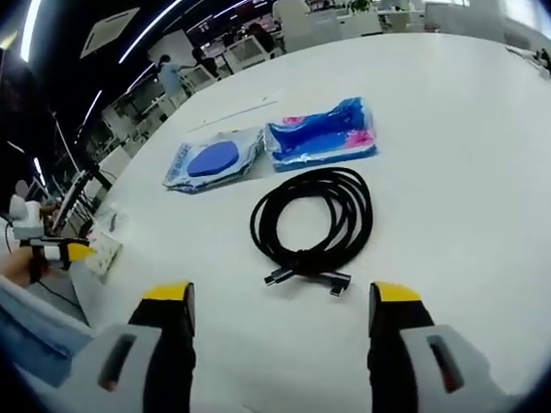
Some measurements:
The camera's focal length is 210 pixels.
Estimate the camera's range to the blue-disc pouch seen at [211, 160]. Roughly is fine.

Somewhere near 32 centimeters.

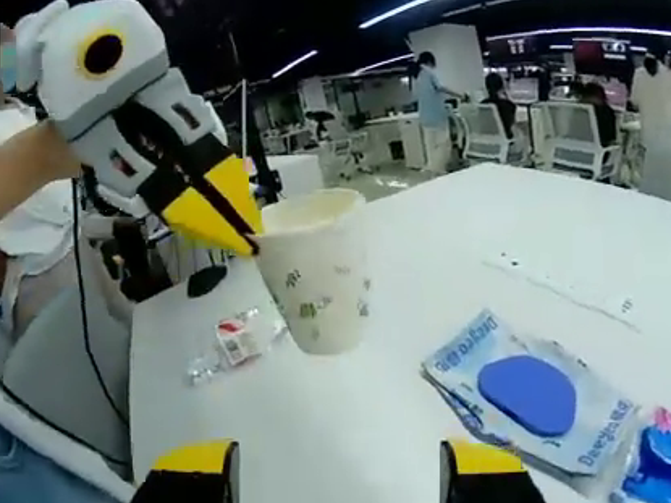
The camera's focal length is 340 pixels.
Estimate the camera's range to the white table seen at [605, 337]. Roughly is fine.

Somewhere near 29 centimeters.

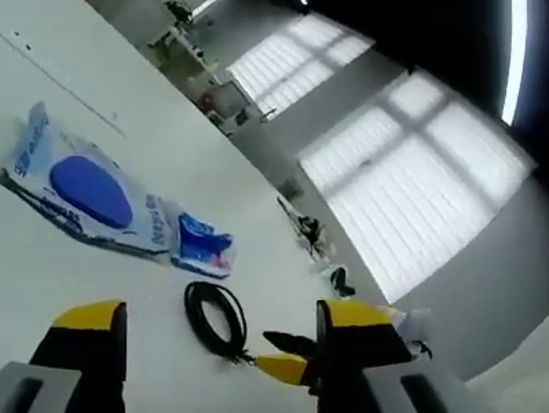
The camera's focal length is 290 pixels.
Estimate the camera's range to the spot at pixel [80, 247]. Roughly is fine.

Somewhere near 22 centimeters.

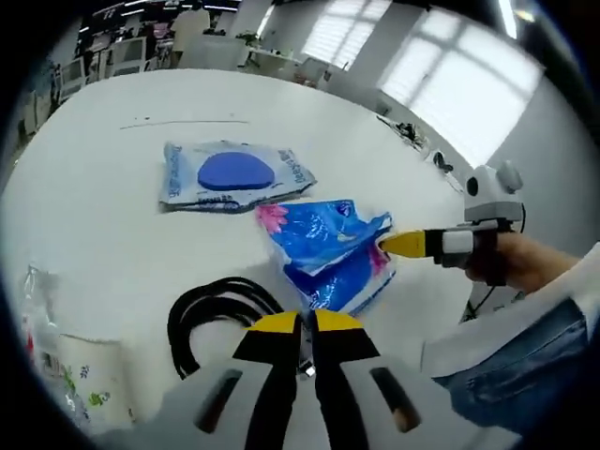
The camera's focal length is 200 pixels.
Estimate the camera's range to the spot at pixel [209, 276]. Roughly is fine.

Somewhere near 17 centimeters.

